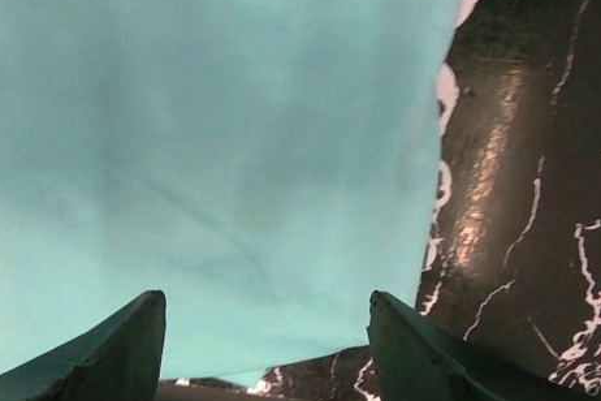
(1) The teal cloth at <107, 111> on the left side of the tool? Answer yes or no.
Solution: Yes.
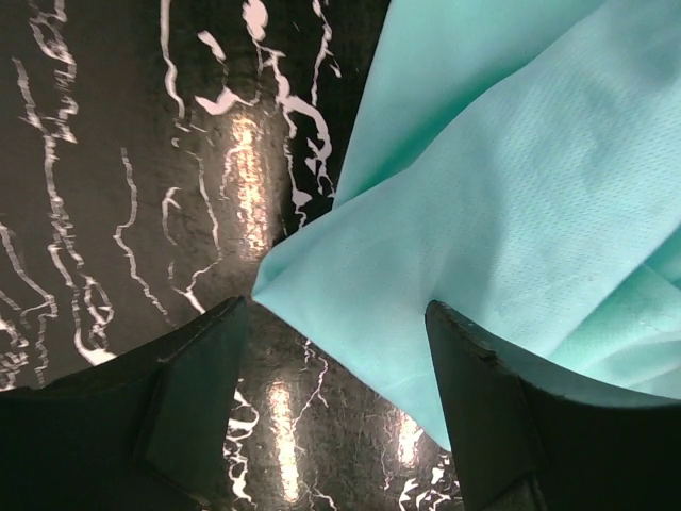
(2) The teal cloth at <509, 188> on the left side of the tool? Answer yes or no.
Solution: No.
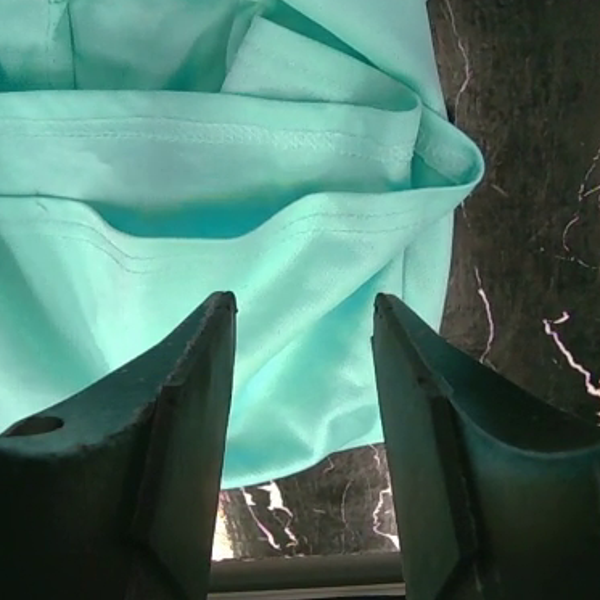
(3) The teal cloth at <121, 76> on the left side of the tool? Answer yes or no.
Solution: Yes.
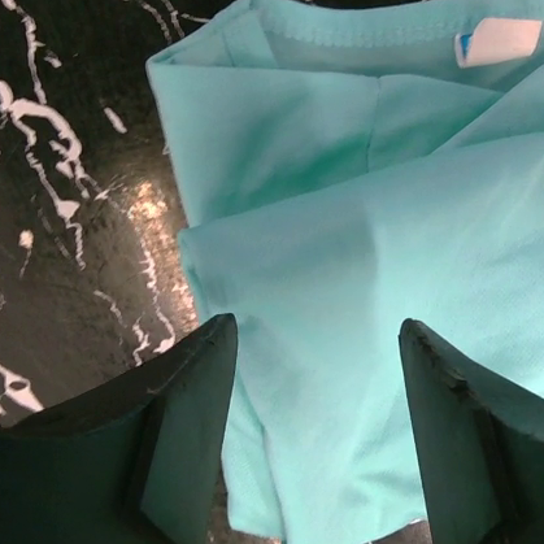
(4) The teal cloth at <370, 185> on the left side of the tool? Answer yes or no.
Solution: No.
